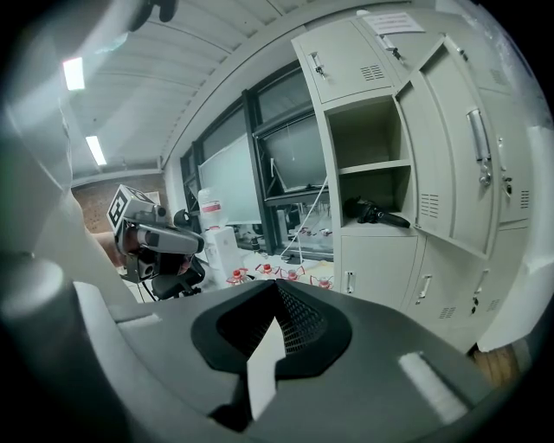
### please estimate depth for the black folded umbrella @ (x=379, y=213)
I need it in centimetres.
approx. 38.0 centimetres

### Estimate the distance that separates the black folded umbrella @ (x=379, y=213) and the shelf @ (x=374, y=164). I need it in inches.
approx. 6.6 inches

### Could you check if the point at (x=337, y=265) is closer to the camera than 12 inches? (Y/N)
N

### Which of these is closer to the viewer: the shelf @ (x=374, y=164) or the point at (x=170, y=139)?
the shelf @ (x=374, y=164)

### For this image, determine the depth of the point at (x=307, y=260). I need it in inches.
approx. 52.6 inches

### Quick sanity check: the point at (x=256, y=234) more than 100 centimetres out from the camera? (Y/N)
Y

